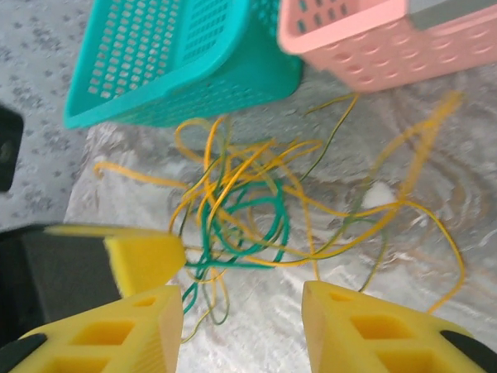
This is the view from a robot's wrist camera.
forward gripper travel left to the teal basket at (177,50) (centimeters):
37.5
the teal basket at (177,50) left/right from fingers (centimeters):
7.8 to the left
in-plane offset from the tool axis to the pink basket at (350,27) (centimeters):
5.0 to the right / 7.1 up
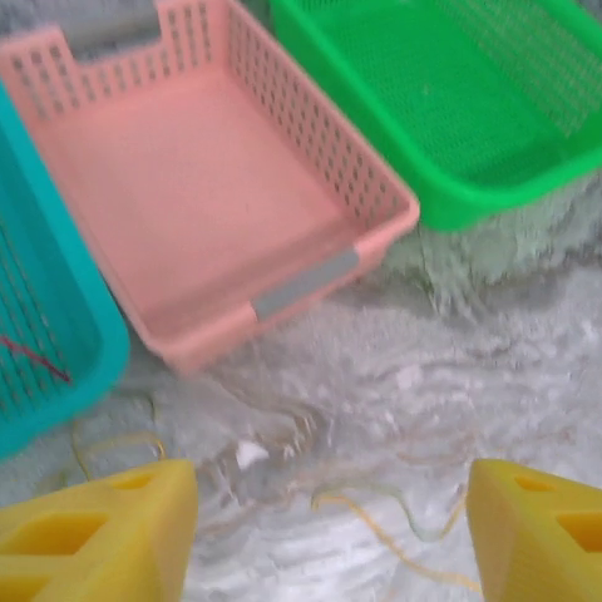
forward gripper travel left to the pink basket at (227,200) (centimeters):
35.6
the pink basket at (227,200) left/right from fingers (centimeters):
9.0 to the left
